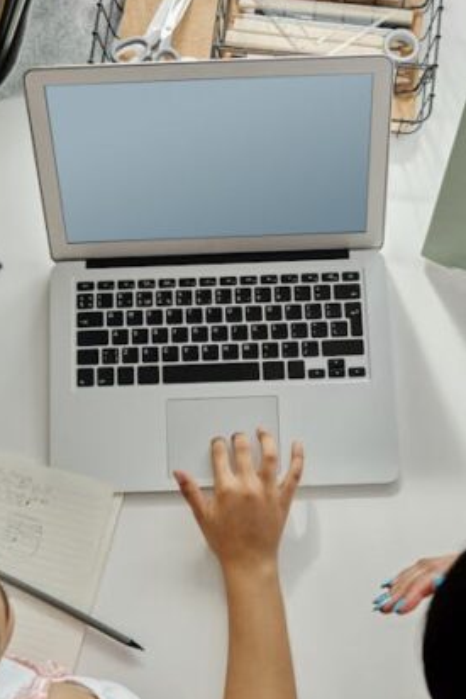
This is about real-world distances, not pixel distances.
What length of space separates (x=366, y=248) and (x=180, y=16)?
29 centimetres

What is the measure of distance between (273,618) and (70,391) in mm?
247

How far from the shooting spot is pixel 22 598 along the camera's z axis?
0.91 m

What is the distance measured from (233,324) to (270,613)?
0.78 ft

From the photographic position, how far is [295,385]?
38.0 inches

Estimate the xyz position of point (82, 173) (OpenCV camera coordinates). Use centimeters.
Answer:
(-12, -14, 92)

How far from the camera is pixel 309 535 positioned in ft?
3.06

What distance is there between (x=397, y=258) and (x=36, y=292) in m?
0.31

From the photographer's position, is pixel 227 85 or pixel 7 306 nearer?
pixel 227 85

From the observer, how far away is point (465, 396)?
98 cm

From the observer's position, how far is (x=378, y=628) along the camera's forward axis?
0.90m

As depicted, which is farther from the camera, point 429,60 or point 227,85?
point 429,60

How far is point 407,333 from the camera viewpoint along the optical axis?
3.27 feet

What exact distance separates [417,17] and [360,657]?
0.58 metres

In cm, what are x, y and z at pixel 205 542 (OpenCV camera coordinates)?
(-2, 15, 93)

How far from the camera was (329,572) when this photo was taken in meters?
0.92

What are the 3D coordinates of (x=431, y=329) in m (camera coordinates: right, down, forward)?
(0.17, -0.02, 1.00)

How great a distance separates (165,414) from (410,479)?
205mm

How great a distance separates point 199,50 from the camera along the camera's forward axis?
1075 millimetres

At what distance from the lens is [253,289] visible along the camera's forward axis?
98cm
